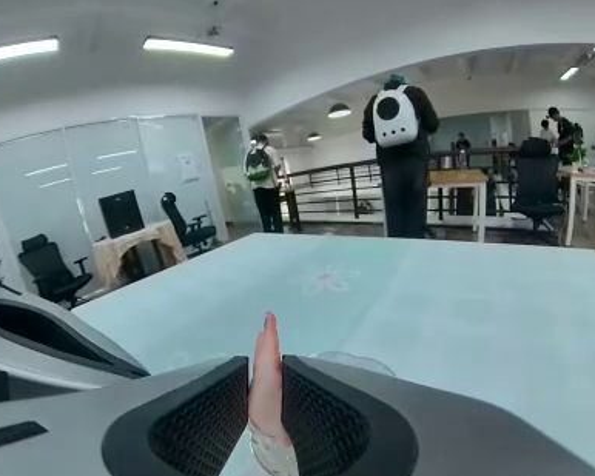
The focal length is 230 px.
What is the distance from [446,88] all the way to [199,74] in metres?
4.681

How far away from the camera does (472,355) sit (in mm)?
238

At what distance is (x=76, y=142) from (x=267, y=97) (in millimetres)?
2959

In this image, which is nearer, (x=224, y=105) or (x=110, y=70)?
(x=110, y=70)

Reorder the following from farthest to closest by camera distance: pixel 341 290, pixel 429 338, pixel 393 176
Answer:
pixel 393 176 → pixel 341 290 → pixel 429 338

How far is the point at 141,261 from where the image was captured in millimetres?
2629

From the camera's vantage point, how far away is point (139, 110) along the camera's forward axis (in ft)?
8.744

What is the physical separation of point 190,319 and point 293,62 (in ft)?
12.681

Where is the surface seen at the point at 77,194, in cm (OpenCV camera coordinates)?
(-277.2, -57.4, 220.8)

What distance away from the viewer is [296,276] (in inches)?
21.58

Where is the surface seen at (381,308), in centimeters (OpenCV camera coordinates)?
(14.0, 11.6, 37.1)

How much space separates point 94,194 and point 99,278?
3.869ft

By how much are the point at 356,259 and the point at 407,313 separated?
0.245 metres

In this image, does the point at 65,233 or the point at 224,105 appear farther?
the point at 224,105

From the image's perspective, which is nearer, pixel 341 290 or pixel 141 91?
pixel 341 290

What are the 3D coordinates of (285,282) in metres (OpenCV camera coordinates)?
(-0.026, 0.102, 0.523)

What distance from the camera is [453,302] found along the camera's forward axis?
343 mm

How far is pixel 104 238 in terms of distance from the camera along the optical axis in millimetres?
2330

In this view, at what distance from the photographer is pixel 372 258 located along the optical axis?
57.1 cm

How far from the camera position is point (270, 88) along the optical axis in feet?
11.356

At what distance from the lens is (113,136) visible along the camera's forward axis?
2.464 metres

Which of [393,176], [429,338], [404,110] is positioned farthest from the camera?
[393,176]

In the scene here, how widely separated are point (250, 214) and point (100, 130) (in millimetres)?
2755
